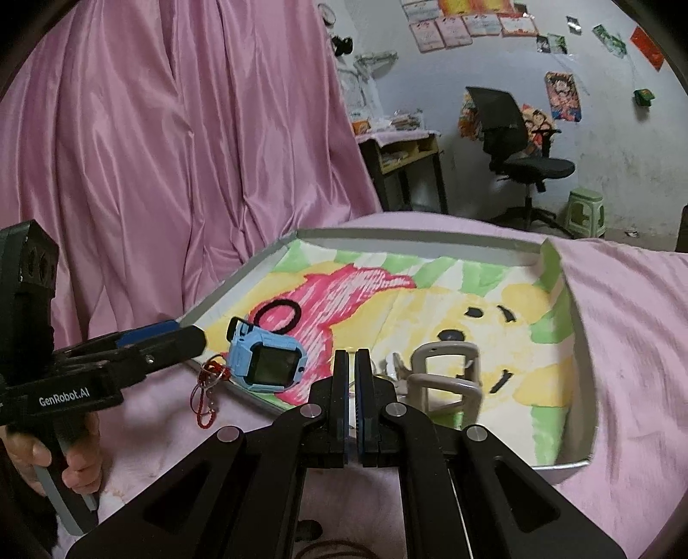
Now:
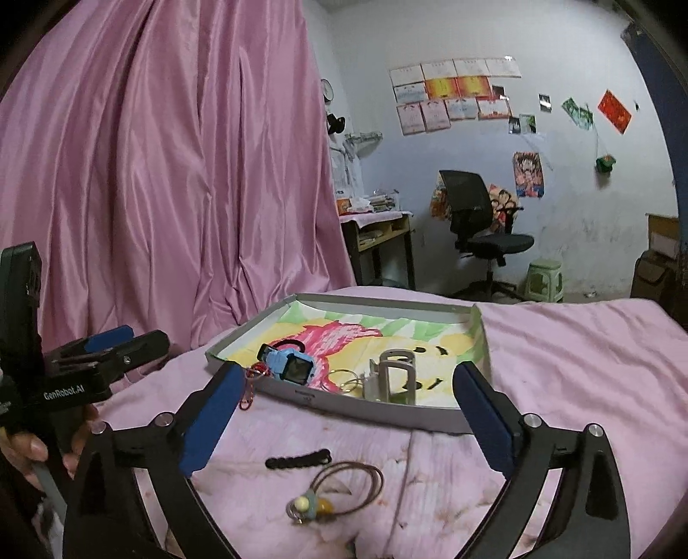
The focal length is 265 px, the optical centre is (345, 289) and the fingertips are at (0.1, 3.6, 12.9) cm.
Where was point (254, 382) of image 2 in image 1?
[211, 388]
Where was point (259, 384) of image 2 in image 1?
[223, 387]
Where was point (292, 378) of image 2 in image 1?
[267, 378]
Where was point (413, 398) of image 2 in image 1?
[474, 414]
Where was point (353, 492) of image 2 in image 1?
out of view
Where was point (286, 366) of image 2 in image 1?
[252, 364]
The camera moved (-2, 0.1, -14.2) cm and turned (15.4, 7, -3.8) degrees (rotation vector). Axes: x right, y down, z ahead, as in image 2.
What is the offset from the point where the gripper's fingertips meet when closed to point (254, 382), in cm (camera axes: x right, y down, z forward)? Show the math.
Match in image 1: (211, 388)
Lens distortion: noticeable, but triangulation still works here
Without the rotation = (211, 388) rotated by (-15.4, -7, 3.8) degrees = (130, 481)
Disparity in x = 130 − 254 = -124 px
Pixels from centre = 130 − 345 = -215 px
Depth = (focal length × move right − pixels from centre × move ahead) / disparity = (265 × (-2) − (-215) × (-14.2)) / (-124) = (-530 − 3053) / (-124) = -3583 / (-124) = 28.9 cm
Right of the camera ≈ -10.9 cm
Down from the camera ≈ 11.0 cm
From the fingertips = (right, down, depth) − fingertips = (-10.9, 11.0, 28.9) − (0.1, 3.6, 12.9) = (-11.0, 7.4, 16.0) cm
Is that point where the fingertips would close? no
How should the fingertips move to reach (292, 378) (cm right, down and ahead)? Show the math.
Match in image 1: (267, 378)
Lens distortion: small
Without the rotation = (267, 378) rotated by (-15.4, -7, 3.8) degrees = (206, 467)
Disparity in y = 467 − 378 = 89 px
Pixels from centre = 467 − 289 = 178 px
Depth = (focal length × move down − pixels from centre × move ahead) / disparity = (265 × 0.1 − 178 × (-14.2)) / 89 = (26.5 − (-2527.6)) / 89 = 2554.1 / 89 = 28.7 cm
Right of the camera ≈ -6.1 cm
Down from the camera ≈ 10.1 cm
From the fingertips = (right, down, depth) − fingertips = (-6.1, 10.1, 28.7) − (0.1, 3.6, 12.9) = (-6.2, 6.5, 15.8) cm
Is that point where the fingertips would close? no
